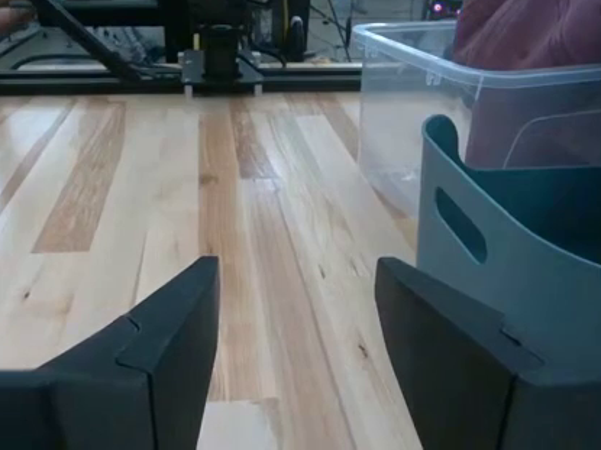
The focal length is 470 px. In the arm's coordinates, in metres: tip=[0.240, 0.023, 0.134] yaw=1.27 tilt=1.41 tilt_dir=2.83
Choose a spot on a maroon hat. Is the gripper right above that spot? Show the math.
Maroon hat: pixel (549, 16)
Spot straight below the gripper: below the image
Offset right in the image ~ 0.214 m
Offset up in the image ~ 0.295 m
Image right, in the arm's axes = (cos(yaw), sin(yaw)) = (cos(1.27), sin(1.27)) = (0.296, 0.955)
Image up, in the arm's axes = (-sin(yaw), cos(yaw)) = (-0.955, 0.296)
Move = offset right * image right + offset up * image up = 0.214 * (0.296, 0.955) + 0.295 * (-0.955, 0.296) = (-0.218, 0.292) m
Goal = tip + move = (0.240, 0.023) + (-0.218, 0.292) = (0.022, 0.315) m
Length of the move = sqrt((-0.218)**2 + 0.292**2) = 0.364 m
Lined up (within 0.02 m)? 0.364 >= 0.02, so no
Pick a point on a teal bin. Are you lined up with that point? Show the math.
Teal bin: pixel (514, 223)
Spot straight below the gripper: below the image
Offset right in the image ~ 0.107 m
Offset up in the image ~ 0.088 m
Image right, in the arm's axes = (cos(yaw), sin(yaw)) = (cos(1.27), sin(1.27)) = (0.296, 0.955)
Image up, in the arm's axes = (-sin(yaw), cos(yaw)) = (-0.955, 0.296)
Move = offset right * image right + offset up * image up = 0.107 * (0.296, 0.955) + 0.088 * (-0.955, 0.296) = (-0.052, 0.128) m
Goal = tip + move = (0.240, 0.023) + (-0.052, 0.128) = (0.188, 0.151) m
Length of the move = sqrt((-0.052)**2 + 0.128**2) = 0.138 m
Lined up (within 0.02 m)? 0.138 >= 0.02, so no
